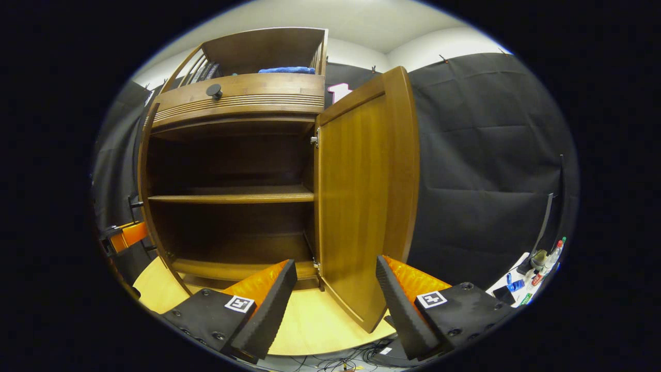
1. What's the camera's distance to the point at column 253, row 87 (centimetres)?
30
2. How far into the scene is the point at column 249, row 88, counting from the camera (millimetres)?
298
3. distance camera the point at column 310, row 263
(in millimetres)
534
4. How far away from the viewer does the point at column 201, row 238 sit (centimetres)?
58
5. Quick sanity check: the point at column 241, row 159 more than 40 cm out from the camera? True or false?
True.
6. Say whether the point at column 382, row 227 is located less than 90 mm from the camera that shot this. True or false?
False.
